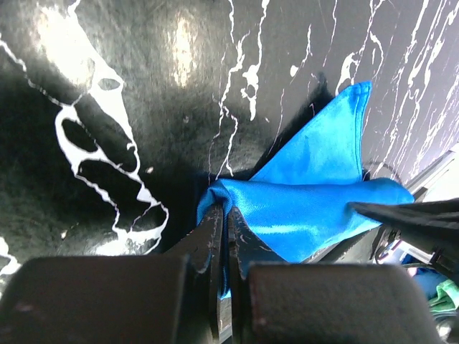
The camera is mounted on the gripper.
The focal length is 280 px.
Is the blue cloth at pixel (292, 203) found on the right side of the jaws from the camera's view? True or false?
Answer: True
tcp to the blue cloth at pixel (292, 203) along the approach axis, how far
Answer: About 1.8 cm.
